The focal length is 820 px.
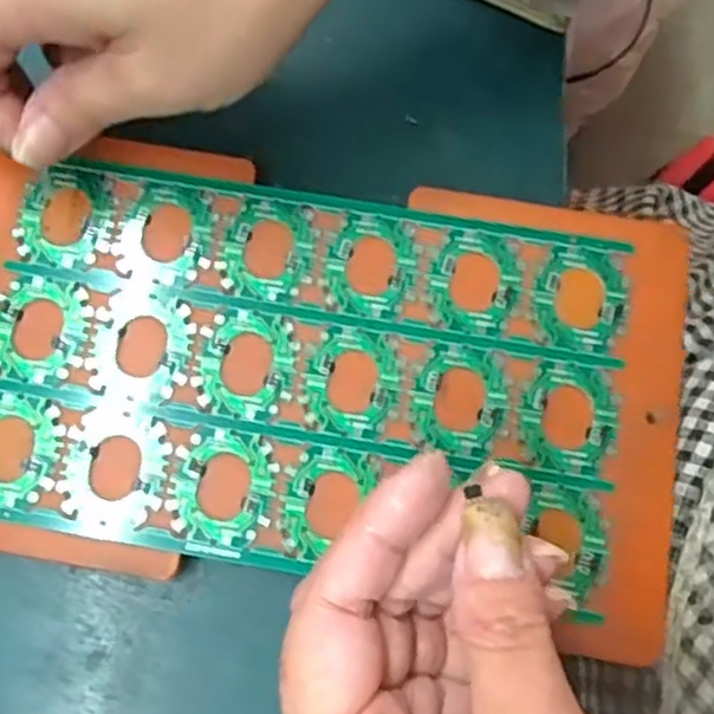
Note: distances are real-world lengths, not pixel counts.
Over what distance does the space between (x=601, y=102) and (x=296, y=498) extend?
0.954m

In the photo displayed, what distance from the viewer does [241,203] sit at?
0.271 metres

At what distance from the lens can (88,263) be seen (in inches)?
10.38

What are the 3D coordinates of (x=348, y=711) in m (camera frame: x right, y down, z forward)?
(-0.002, 0.074, 0.172)

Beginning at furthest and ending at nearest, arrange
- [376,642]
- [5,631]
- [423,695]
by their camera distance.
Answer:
[5,631], [423,695], [376,642]

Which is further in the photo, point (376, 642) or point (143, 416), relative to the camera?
point (143, 416)

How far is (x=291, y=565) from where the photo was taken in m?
0.248

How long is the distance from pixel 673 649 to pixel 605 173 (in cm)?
93.9

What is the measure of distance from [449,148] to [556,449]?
113 millimetres

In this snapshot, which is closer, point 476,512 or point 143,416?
point 476,512

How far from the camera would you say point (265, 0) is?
205mm

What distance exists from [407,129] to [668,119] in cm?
89.6

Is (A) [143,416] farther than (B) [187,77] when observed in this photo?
Yes

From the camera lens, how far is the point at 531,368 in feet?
0.869

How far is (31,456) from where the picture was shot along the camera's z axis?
9.80 inches

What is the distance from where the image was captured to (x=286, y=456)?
0.834 ft

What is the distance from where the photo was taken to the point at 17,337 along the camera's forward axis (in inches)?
10.10

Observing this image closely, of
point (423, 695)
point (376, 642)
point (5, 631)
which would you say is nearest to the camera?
point (376, 642)

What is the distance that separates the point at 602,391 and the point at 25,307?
0.186 m

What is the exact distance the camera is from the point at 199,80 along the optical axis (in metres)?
0.214

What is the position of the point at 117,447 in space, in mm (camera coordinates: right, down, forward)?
(-75, 28, 252)

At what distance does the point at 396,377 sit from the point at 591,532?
0.246 ft

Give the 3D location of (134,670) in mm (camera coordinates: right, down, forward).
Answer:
(-69, 98, 253)
